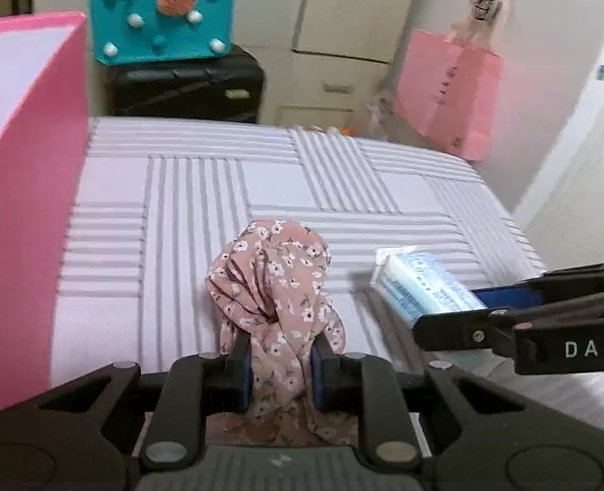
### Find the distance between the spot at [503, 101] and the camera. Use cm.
77.0 cm.

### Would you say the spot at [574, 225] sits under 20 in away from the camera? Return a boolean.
False

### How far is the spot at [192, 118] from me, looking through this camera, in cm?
81.7 cm.

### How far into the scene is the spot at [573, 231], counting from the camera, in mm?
895 mm.

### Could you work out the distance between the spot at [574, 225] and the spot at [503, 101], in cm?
39.9 cm.

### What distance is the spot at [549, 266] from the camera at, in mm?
1000 mm.

